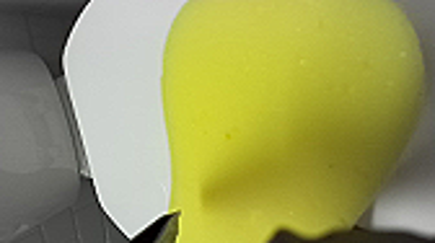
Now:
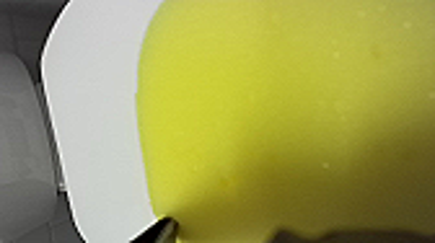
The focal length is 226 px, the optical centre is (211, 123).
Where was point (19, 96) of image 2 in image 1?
[41, 92]
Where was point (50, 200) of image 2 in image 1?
[73, 186]
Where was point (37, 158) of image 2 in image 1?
[60, 148]
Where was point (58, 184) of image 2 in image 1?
[81, 172]
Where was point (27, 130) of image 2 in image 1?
[49, 122]
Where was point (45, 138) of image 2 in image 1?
[66, 128]
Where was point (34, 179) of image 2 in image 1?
[58, 167]
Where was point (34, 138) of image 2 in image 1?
[57, 129]
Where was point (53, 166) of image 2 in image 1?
[75, 156]
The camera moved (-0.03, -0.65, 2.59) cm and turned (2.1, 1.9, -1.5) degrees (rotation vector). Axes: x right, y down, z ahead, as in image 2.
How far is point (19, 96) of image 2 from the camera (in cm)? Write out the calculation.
Match in image 1: (41, 92)
Lens distortion: small
Without the rotation = (41, 92) rotated by (-2.1, -1.9, 1.5) degrees = (31, 95)
Shift in x = 31 − 19 = 12 px
Pixels from centre = 31 − 211 = -180 px
Depth = (focal length × move right − pixels from centre × move ahead) / shift = (226 × (-0.03) − (-180) × 2.59) / 12 = (-6.78 − (-466.2)) / 12 = 459.42 / 12 = 38.3 cm
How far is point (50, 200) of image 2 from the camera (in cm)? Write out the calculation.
Match in image 1: (73, 186)
Lens distortion: small
Without the rotation = (73, 186) rotated by (-2.1, -1.9, 1.5) degrees = (59, 193)
Shift in x = 59 − 50 = 9 px, too small to triangulate
Depth ≈ 43.1 cm
